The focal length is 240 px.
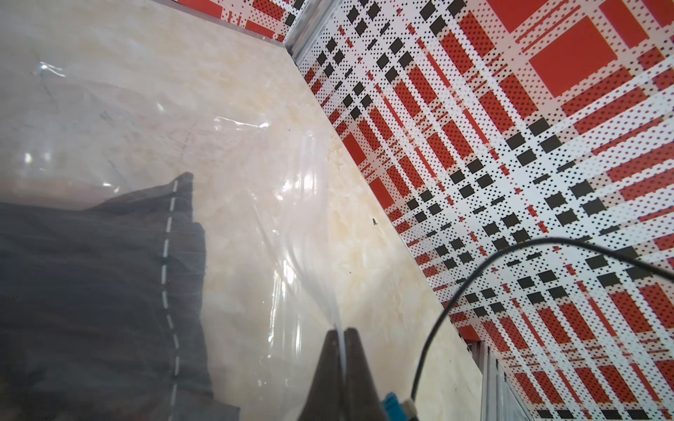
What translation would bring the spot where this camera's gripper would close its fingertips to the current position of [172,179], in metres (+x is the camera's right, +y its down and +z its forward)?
(-0.149, -0.074, 0.115)

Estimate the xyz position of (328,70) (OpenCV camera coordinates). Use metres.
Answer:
(-0.025, -0.288, 0.529)

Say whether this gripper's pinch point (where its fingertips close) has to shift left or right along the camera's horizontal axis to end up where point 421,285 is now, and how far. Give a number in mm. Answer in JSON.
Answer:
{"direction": "right", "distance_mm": 146}

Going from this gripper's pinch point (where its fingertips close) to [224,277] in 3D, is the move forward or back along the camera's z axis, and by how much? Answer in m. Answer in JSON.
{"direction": "forward", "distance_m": 0.107}

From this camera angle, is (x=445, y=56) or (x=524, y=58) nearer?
(x=524, y=58)

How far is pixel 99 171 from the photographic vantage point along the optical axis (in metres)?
0.177

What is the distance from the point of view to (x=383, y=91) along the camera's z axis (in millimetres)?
477

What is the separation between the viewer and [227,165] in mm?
257

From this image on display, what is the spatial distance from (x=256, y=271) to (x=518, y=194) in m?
0.434

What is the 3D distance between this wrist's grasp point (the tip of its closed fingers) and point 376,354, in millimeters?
221

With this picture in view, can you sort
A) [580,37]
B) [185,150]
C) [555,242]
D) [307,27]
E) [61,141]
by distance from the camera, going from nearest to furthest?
[61,141] < [185,150] < [580,37] < [555,242] < [307,27]

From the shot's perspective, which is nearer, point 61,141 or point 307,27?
point 61,141

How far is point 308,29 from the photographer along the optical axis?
1.660 ft

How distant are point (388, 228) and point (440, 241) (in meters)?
0.139

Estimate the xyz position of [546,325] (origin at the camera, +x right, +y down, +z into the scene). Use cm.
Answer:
(38.0, 20.3, 43.3)

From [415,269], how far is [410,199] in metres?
0.142

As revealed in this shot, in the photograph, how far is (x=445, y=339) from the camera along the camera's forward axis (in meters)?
0.399

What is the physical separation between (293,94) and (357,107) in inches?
6.13

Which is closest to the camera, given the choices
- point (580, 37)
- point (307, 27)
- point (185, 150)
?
point (185, 150)

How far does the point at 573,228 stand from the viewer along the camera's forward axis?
0.379 m

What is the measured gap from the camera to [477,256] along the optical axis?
466 millimetres

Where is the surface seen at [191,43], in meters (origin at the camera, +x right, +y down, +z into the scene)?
(-0.191, -0.198, 0.303)

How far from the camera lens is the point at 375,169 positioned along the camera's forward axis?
1.729 feet

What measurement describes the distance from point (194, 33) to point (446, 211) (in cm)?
49.3

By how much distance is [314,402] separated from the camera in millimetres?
61

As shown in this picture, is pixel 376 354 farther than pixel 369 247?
No

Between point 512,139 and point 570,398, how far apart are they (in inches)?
18.40
